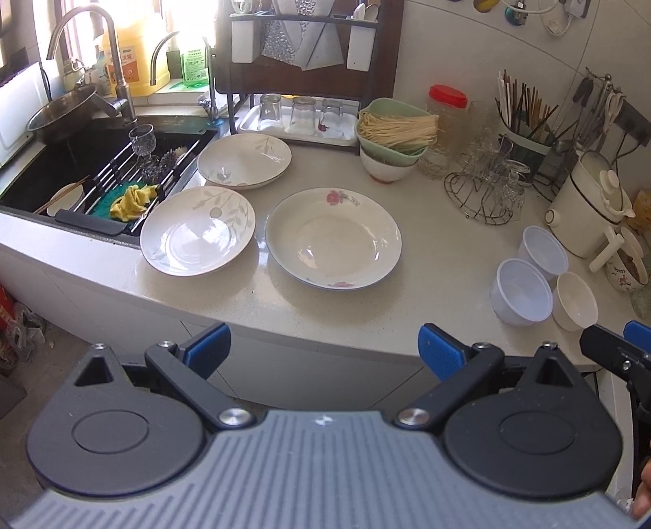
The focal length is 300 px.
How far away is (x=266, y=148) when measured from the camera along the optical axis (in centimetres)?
60.3

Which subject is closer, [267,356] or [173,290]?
[173,290]

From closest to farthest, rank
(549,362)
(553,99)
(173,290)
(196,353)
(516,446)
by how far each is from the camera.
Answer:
1. (516,446)
2. (549,362)
3. (196,353)
4. (173,290)
5. (553,99)

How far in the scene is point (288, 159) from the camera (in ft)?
1.826

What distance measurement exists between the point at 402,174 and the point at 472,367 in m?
0.510

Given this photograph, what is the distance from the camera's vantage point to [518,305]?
1.421 ft

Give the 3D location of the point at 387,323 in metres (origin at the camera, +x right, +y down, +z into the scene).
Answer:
(0.084, 0.092, 0.403)

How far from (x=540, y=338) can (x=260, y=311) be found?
17.68 inches

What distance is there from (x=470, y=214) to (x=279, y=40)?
0.509 meters

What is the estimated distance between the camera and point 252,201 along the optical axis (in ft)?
1.711

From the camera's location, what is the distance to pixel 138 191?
58.6 centimetres

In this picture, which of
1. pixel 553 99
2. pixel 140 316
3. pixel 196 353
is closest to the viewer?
pixel 196 353

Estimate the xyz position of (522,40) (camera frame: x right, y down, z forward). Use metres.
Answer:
(0.465, -0.509, 0.470)

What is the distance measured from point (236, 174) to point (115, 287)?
1.018 feet

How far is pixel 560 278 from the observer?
42.6cm

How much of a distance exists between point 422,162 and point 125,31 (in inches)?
34.70

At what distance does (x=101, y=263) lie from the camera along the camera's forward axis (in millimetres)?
404

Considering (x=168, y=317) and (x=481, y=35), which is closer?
(x=168, y=317)

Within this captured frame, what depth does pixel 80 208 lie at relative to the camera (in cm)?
53.4

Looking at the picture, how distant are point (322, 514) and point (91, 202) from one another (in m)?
0.798

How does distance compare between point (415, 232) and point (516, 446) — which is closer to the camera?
point (516, 446)

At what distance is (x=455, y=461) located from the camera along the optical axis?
0.043 m

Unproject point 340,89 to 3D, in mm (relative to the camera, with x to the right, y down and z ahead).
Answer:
(31, -354, 586)
